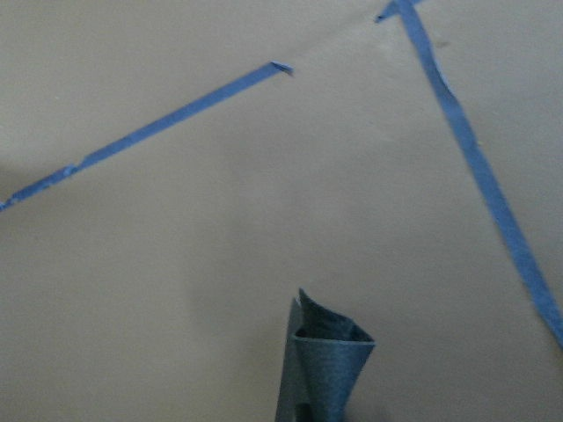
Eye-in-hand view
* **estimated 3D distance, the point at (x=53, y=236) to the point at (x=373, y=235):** 24.6 centimetres
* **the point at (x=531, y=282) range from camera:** 20.6 centimetres
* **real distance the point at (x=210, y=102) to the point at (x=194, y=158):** 4.2 centimetres
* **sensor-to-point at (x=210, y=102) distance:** 28.9 centimetres
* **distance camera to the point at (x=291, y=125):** 26.5 centimetres
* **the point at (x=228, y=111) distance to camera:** 28.3 centimetres
